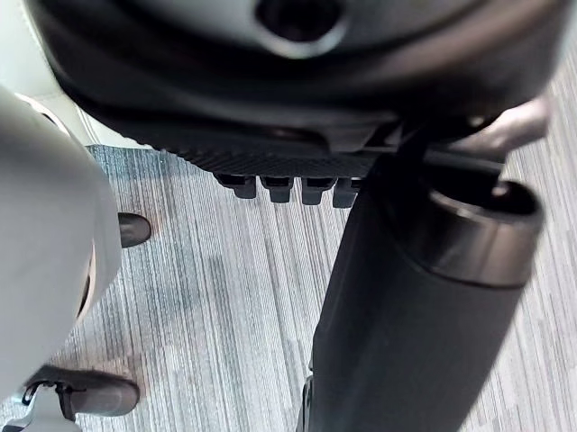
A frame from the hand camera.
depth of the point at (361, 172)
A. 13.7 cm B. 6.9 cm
B.
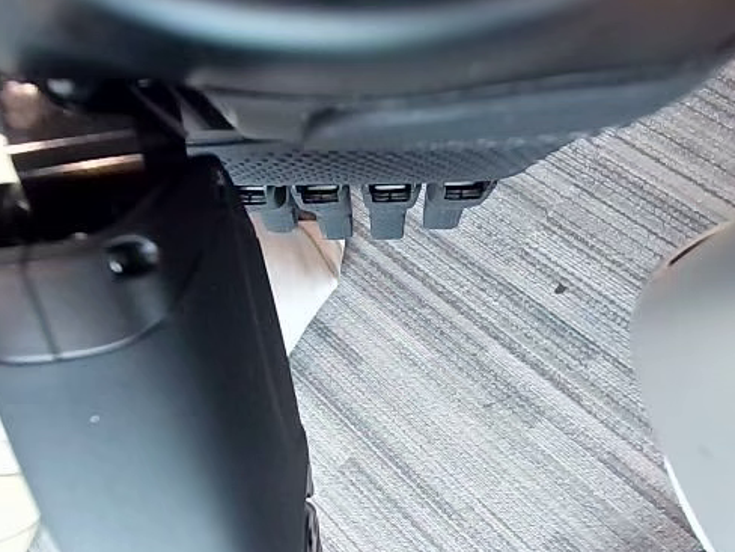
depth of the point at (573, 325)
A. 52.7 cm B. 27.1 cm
A.
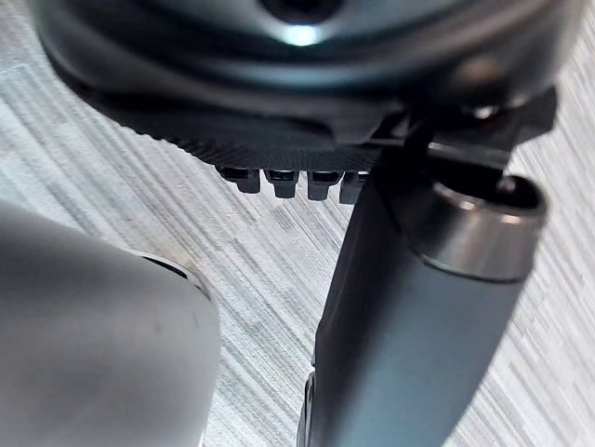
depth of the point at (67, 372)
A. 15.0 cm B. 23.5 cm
A.
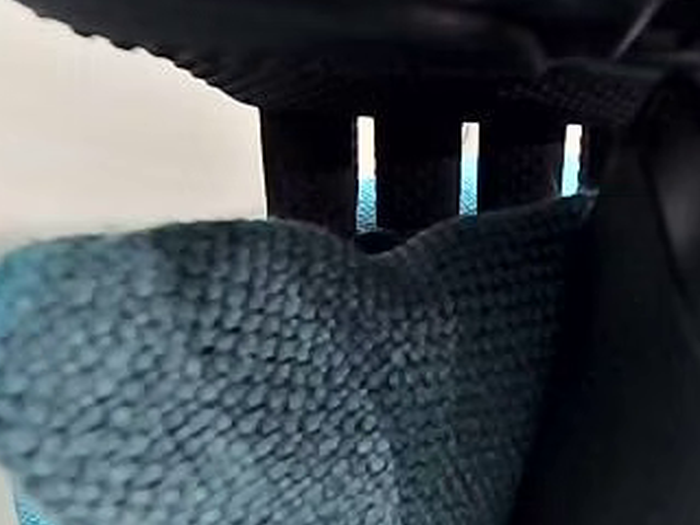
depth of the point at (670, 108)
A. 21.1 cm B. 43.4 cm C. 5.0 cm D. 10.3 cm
C.
